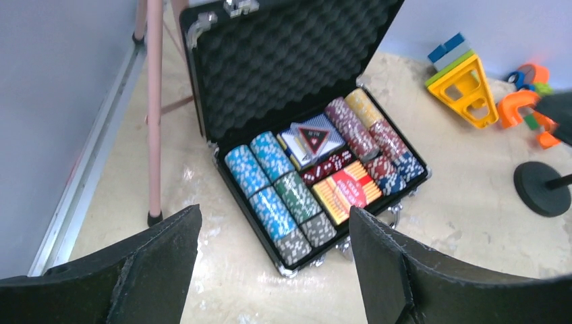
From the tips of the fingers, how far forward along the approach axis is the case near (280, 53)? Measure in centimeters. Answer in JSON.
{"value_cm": 24.7}
